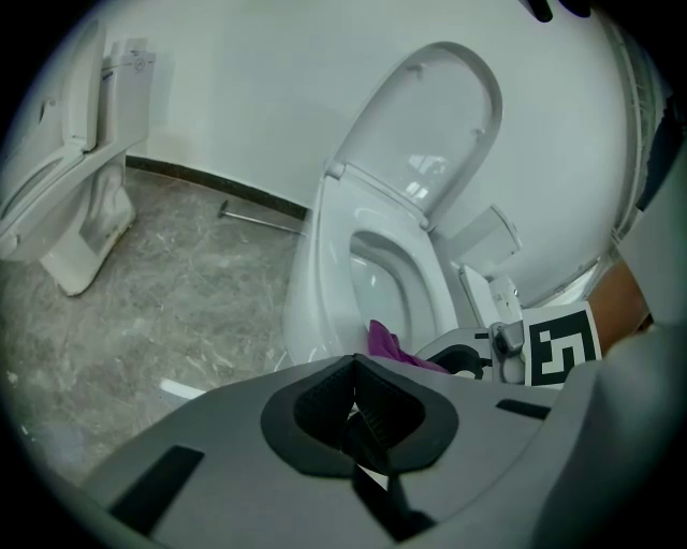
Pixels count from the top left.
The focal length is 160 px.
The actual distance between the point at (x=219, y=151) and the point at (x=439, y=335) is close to 116cm.
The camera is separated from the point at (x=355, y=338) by 19cm.
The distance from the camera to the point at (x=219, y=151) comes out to 57cm.
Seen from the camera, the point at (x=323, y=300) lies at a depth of 21cm.
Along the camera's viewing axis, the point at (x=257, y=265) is 65cm out.
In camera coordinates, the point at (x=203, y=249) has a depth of 56cm.
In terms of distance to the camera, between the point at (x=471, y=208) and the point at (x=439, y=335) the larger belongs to the point at (x=471, y=208).
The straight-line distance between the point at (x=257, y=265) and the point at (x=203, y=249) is 25cm.
